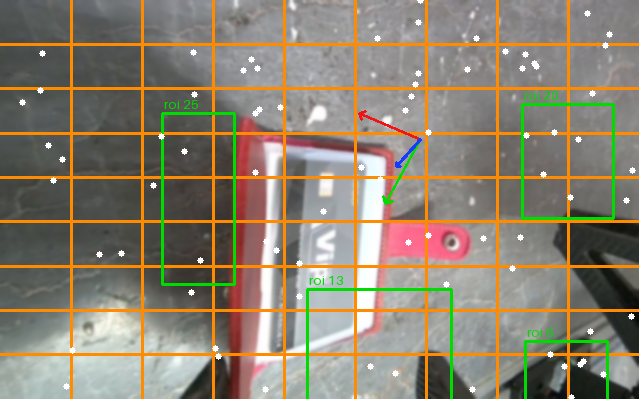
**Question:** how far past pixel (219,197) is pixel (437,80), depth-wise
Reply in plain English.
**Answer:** Around 77 mm, I think.

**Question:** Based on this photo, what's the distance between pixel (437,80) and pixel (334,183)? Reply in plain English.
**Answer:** Roughly 112 mm in a straight line.

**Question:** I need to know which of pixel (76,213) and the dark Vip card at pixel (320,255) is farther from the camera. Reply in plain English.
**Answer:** The dark Vip card at pixel (320,255).

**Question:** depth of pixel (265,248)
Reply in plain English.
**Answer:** Pixel (265,248) sits about 166 mm away.

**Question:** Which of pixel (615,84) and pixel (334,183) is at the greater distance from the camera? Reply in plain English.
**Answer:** Pixel (615,84) lies farther out.

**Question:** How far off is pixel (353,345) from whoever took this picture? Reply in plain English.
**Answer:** Looks like 221 mm.

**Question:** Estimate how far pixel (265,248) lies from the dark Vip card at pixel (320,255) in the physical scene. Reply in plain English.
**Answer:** Best guess: 32 mm.

